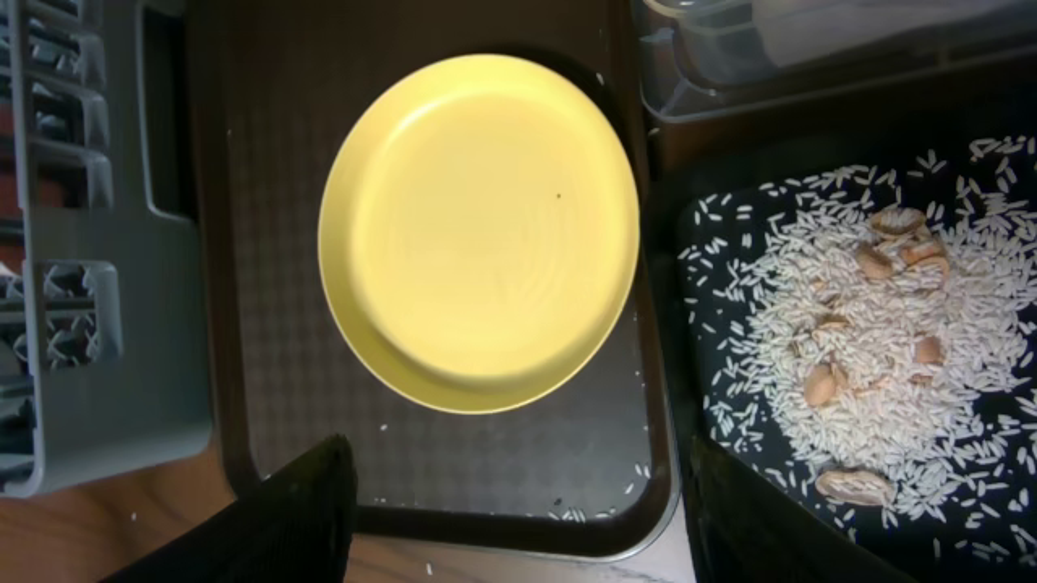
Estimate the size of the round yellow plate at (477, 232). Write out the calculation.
Real size ≈ 19.3 cm
Edges: (477, 55), (477, 412)
Size in the image = 412 - 55 = 357 px
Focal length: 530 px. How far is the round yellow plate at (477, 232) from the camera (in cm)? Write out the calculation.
Distance = focal length · real size / size in the image = 530 · 19.3 / 357 = 28.7 cm
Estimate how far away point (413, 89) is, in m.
0.303
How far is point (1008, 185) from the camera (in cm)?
20.1
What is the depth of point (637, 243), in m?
0.250
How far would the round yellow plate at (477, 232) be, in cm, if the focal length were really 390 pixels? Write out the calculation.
Distance = focal length · real size / size in the image = 390 · 19.3 / 357 = 21.1 cm
